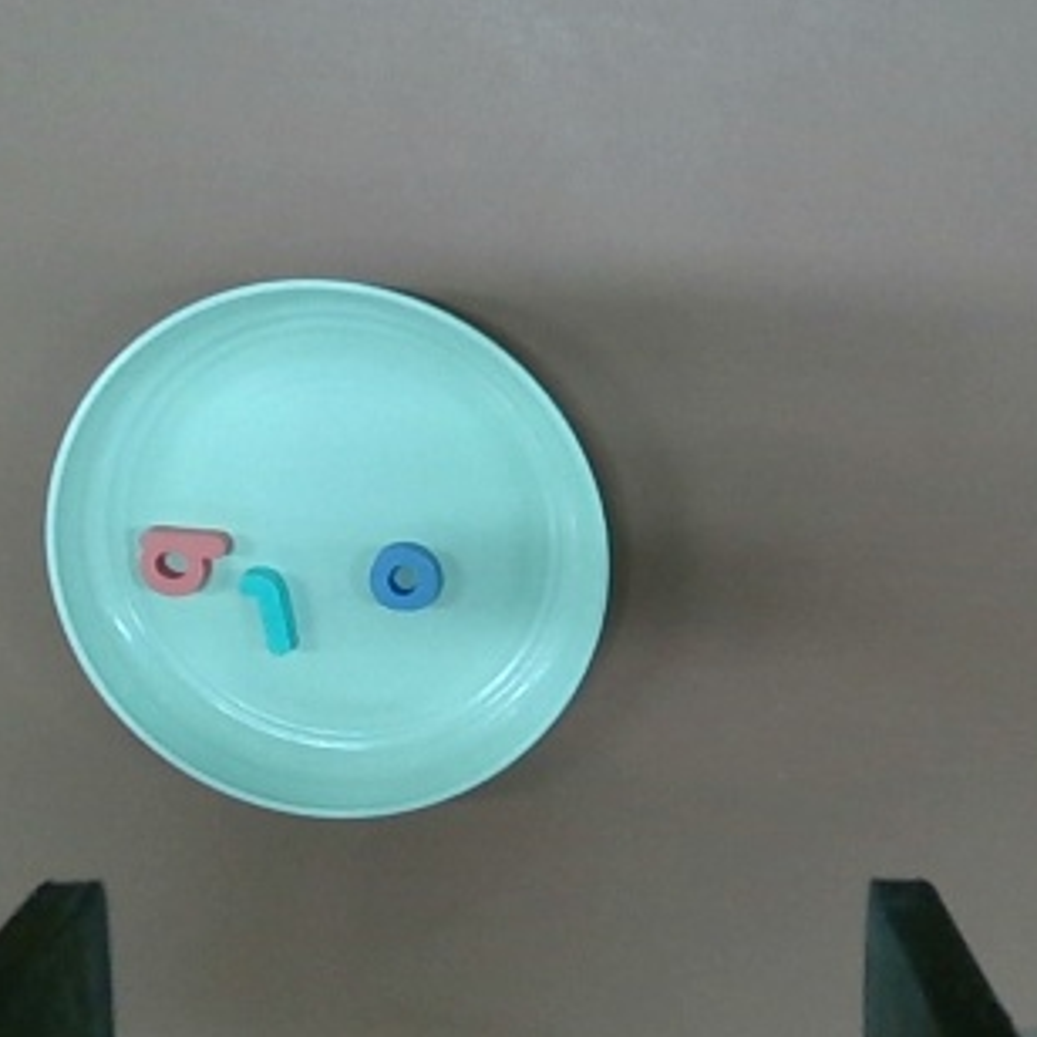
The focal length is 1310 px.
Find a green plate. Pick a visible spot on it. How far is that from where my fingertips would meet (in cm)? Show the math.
Where the fingertips would meet: at (490, 912), depth ~ 16.4 cm
Green plate: at (328, 422), depth ~ 46.7 cm
Forward = object depth - fingertip depth = 46.7 - 16.4 = 30.3 cm
Right of the fingertips ~ -7.7 cm
Down from the fingertips ~ -6.1 cm
Straight-line distance = sqrt(forward**2 + right**2 + down**2) = sqrt(30.3**2 + (-7.7)**2 + (-6.1)**2) = 31.9 cm
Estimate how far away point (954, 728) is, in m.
0.486
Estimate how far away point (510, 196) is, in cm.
45.1
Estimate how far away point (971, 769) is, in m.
0.489
